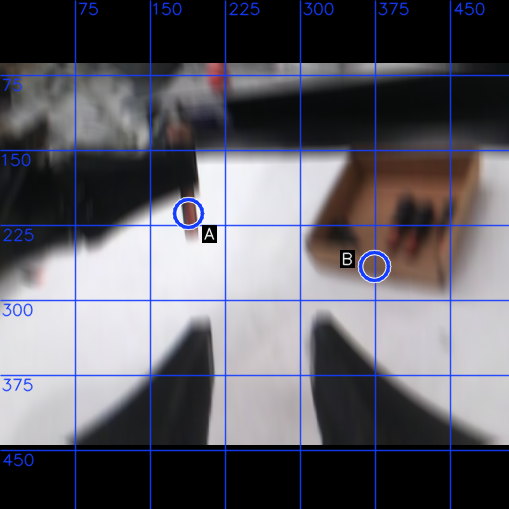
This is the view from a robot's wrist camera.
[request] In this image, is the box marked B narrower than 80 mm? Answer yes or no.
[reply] No.
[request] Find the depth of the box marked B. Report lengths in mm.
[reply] 462 mm.
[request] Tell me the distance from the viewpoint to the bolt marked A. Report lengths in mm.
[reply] 266 mm.
